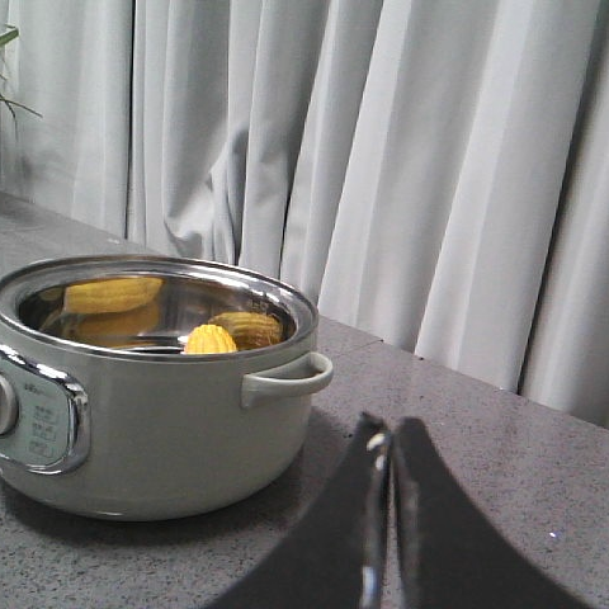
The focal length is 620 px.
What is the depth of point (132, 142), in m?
1.140
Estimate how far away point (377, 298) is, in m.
0.889
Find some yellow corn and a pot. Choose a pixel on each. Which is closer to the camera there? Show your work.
Yellow corn: at (206, 339), depth ≈ 53.5 cm
Pot: at (116, 425), depth ≈ 39.1 cm
Comparison: 39.1 < 53.5
Closer: pot
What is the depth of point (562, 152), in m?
0.730
